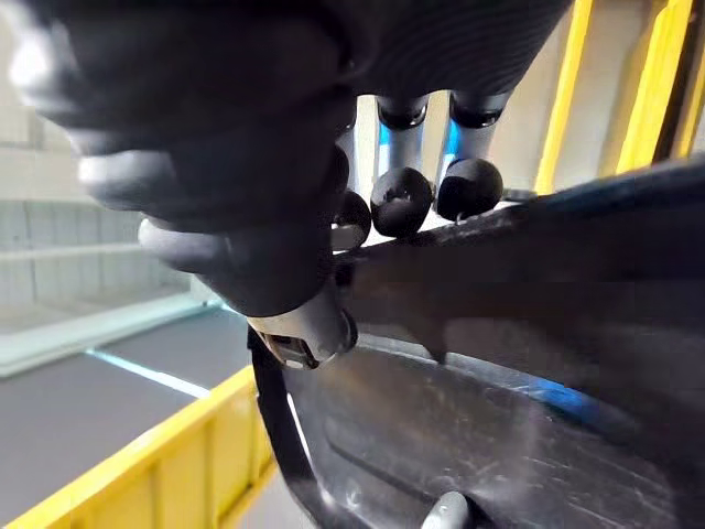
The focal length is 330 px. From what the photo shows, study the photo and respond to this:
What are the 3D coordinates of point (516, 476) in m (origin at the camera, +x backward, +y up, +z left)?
(-0.102, -0.061, -0.053)

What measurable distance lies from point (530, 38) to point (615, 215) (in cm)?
5.6

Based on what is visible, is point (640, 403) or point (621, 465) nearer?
point (621, 465)

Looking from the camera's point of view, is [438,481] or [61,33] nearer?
[61,33]

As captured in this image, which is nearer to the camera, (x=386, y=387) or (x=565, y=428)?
(x=565, y=428)

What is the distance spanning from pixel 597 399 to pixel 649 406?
0.042 m

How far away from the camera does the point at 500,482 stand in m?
0.107

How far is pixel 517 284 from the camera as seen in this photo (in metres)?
0.092

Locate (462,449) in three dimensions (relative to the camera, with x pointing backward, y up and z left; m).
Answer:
(-0.117, -0.060, -0.041)

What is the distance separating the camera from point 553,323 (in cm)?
8.7

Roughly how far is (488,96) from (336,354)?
0.322ft

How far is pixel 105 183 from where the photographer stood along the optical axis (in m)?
0.053

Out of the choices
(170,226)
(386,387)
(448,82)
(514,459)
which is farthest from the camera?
(386,387)

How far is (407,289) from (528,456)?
2.38 inches

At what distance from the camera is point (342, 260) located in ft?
0.388

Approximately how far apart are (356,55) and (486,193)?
61mm

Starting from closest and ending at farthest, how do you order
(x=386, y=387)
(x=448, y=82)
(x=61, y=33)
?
(x=61, y=33) → (x=448, y=82) → (x=386, y=387)

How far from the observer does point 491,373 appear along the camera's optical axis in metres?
0.102

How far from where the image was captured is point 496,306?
9.5 centimetres

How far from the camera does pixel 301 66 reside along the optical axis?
0.151 ft

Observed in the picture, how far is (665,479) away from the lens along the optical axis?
0.350ft

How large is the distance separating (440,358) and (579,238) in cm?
5.8

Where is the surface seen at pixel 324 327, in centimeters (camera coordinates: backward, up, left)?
(-8.1, -1.2, 0.5)
